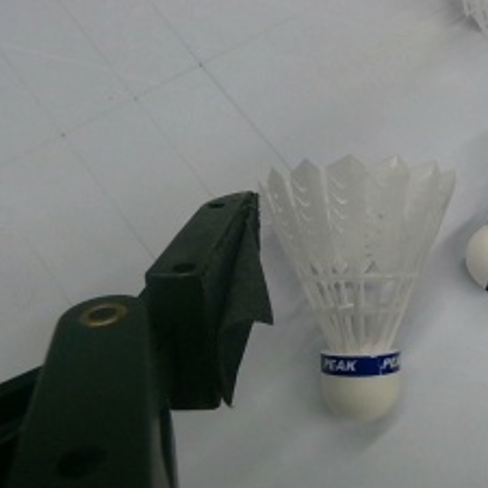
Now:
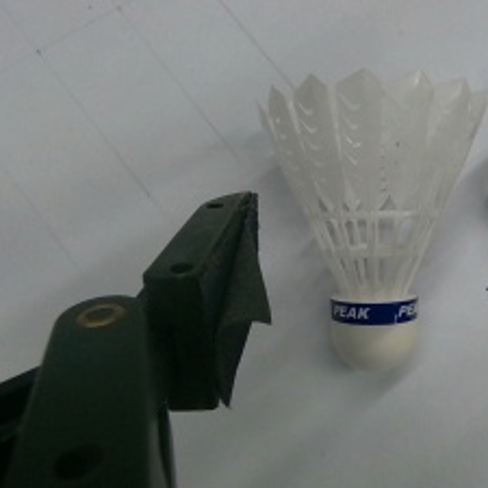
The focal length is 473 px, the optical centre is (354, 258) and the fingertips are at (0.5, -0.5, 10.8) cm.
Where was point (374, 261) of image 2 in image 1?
[360, 318]
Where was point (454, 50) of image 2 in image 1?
[427, 136]
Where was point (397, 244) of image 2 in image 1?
[381, 302]
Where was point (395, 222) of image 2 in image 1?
[379, 283]
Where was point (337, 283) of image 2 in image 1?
[326, 338]
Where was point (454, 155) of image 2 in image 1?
[429, 225]
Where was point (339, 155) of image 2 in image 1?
[329, 225]
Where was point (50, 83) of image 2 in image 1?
[71, 161]
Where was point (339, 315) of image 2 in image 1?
[328, 368]
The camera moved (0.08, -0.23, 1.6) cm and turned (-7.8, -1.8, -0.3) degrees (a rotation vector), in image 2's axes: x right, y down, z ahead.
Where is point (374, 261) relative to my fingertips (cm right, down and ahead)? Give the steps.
In image 1: (360, 318)
Lens distortion: small
Corrected for the turn = (360, 318) rotated by (7.8, 1.8, 0.3) degrees = (375, 253)
Shift in y = 253 - 261 = -8 px, too small to triangulate
Depth ≈ 12.5 cm
Right of the camera = (x - centre x) × depth / focal length = (374 - 354) × 12.5 / 473 = 0.5 cm
Down from the camera = (y - centre y) × depth / focal length = (261 - 258) × 12.5 / 473 = 0.1 cm
Offset = (right, down, depth) - fingertips = (0.5, 0.1, 12.5) - (0.5, -0.5, 10.8) = (0.0, 0.6, 1.7) cm
Between the fingers? maybe
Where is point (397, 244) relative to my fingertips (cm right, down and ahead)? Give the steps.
In image 1: (381, 302)
Lens distortion: small
Corrected for the turn = (381, 302) rotated by (7.8, 1.8, 0.3) degrees = (396, 238)
Shift in y = 238 - 244 = -6 px, too small to triangulate
Depth ≈ 12.4 cm
Right of the camera = (x - centre x) × depth / focal length = (397 - 354) × 12.4 / 473 = 1.1 cm
Down from the camera = (y - centre y) × depth / focal length = (244 - 258) × 12.4 / 473 = -0.4 cm
Offset = (right, down, depth) - fingertips = (1.1, -0.4, 12.4) - (0.5, -0.5, 10.8) = (0.6, 0.1, 1.6) cm
Between the fingers? no
